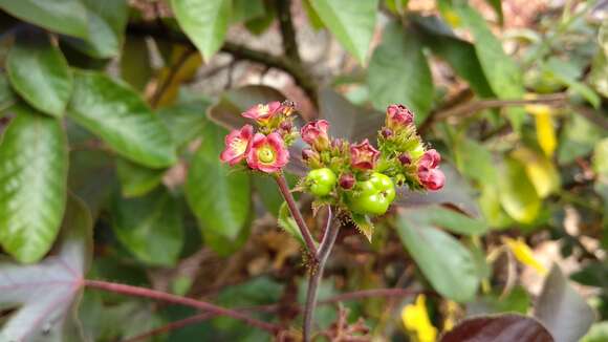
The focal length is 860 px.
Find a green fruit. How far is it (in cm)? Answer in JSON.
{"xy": [373, 195], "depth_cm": 19.4}
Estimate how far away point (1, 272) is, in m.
0.26
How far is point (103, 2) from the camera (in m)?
0.30
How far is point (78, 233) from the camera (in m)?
0.27
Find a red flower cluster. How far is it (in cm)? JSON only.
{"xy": [259, 142], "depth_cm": 19.7}
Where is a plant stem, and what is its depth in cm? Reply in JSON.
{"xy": [180, 302], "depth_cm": 27.9}
